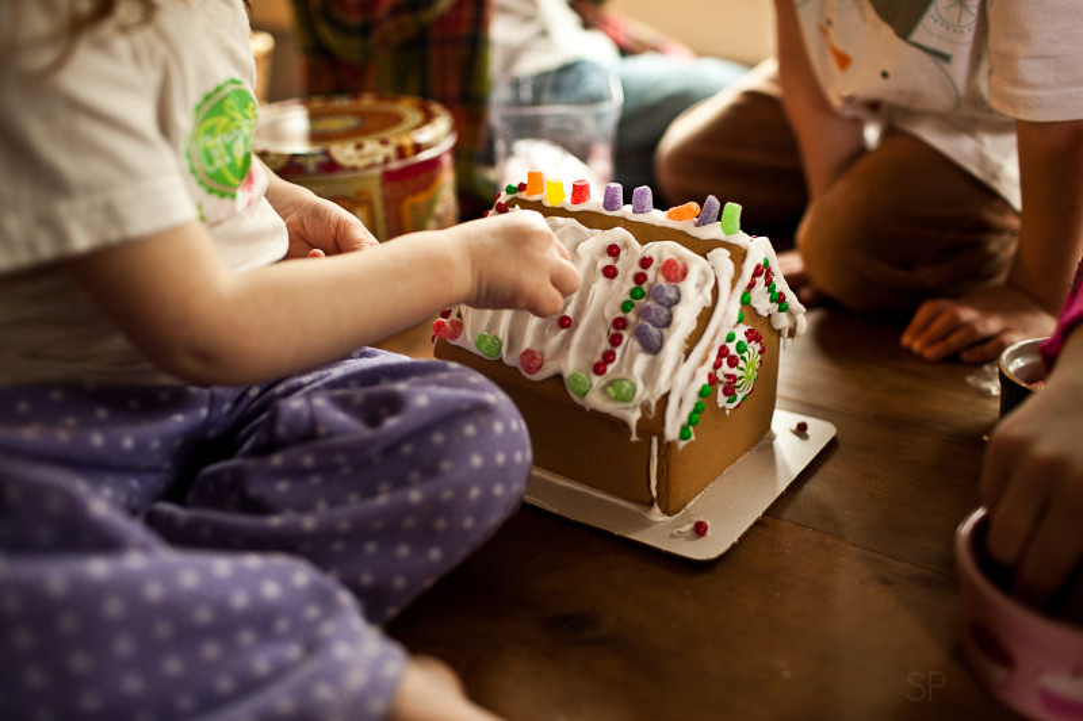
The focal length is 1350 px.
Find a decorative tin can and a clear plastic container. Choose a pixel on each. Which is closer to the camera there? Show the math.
Decorative tin can: pixel (368, 156), depth ≈ 117.7 cm
Clear plastic container: pixel (557, 125), depth ≈ 147.7 cm
Comparison: 117.7 < 147.7
Answer: decorative tin can
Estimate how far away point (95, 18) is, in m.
0.69
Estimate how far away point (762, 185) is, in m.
1.35
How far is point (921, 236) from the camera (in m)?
1.13
